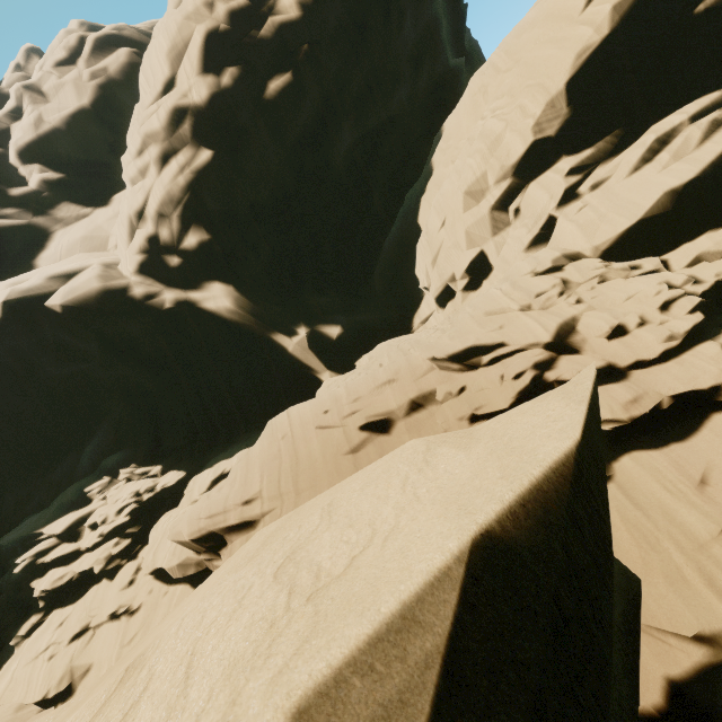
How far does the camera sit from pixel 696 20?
11.7 m

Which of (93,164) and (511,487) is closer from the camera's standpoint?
(511,487)

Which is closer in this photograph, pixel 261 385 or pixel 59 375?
pixel 261 385

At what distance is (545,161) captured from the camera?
13.3 metres

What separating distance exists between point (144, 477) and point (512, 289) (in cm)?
2075

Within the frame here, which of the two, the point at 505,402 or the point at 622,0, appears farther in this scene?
the point at 622,0

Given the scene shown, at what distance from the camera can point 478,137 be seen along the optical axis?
14938mm

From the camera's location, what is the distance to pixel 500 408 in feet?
30.6

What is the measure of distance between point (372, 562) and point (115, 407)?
28.6 m

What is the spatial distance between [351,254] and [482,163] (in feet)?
42.4

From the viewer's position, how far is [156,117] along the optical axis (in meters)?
23.2

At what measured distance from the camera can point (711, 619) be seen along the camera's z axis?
5.66 metres

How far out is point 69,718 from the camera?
131cm

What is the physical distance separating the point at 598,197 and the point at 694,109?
3.54 m

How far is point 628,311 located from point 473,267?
726 cm

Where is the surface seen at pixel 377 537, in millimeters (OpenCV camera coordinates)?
(52, 559, 1144)

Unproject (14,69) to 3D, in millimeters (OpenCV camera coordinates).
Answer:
(-43062, -36200, 44812)

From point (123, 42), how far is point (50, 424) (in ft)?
122

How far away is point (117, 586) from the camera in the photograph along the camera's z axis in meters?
15.0

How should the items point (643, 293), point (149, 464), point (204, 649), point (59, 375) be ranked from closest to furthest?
point (204, 649) → point (643, 293) → point (149, 464) → point (59, 375)

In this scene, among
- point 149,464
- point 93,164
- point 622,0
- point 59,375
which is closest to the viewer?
point 622,0

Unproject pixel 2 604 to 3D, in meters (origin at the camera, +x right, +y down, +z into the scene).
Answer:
(-16.45, 11.16, 16.58)

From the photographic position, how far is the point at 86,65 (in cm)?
3475
